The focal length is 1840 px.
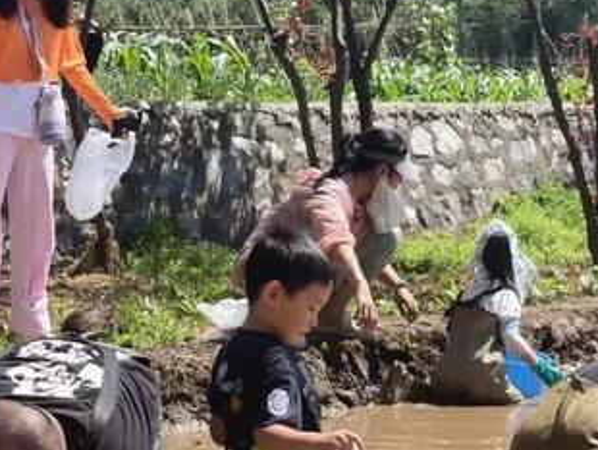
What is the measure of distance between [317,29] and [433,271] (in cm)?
275

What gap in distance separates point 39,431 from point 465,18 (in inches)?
1463

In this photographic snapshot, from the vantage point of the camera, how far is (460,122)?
1687cm

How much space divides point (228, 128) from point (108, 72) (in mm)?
1346

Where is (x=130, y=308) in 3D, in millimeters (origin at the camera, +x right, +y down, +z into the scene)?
(-940, 462, 10278)

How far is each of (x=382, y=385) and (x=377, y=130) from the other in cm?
177

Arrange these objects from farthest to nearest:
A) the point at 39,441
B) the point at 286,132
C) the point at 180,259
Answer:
the point at 286,132 > the point at 180,259 > the point at 39,441

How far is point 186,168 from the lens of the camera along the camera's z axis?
1360cm

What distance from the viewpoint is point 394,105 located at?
53.8 feet

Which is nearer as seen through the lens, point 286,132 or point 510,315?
point 510,315

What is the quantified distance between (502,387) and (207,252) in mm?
3657

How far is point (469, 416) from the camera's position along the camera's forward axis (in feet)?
30.5

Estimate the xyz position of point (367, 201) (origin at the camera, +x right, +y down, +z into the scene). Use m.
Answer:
(0.34, -0.11, 9.08)

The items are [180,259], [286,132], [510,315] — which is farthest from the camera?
[286,132]

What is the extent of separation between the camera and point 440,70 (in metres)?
20.6

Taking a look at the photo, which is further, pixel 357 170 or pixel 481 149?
pixel 481 149

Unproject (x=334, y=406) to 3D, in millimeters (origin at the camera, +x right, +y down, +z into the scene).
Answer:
(184, 936, 9504)

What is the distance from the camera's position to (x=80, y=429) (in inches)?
178

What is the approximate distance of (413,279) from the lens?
493 inches

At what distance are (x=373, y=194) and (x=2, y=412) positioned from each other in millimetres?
4812

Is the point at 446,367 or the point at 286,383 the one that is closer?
the point at 286,383

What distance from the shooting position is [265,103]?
14703 millimetres

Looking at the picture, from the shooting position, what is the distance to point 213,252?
12.8m
